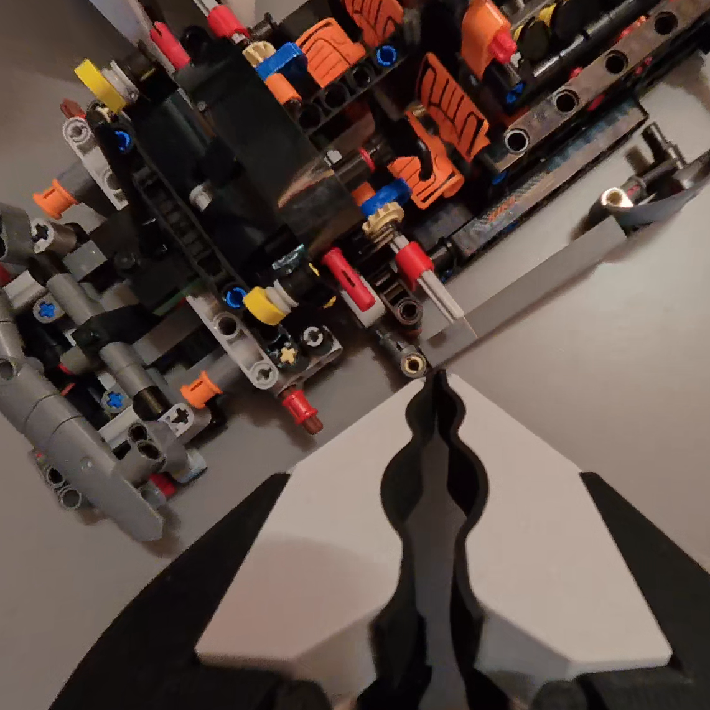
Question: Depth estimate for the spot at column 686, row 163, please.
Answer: approx. 13.6 cm

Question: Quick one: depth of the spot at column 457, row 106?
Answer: approx. 13.2 cm

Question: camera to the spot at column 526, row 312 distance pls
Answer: approx. 15.2 cm

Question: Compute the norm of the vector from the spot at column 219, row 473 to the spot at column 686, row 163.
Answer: approx. 16.5 cm

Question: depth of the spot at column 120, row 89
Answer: approx. 14.1 cm

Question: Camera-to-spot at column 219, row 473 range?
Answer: approx. 16.2 cm

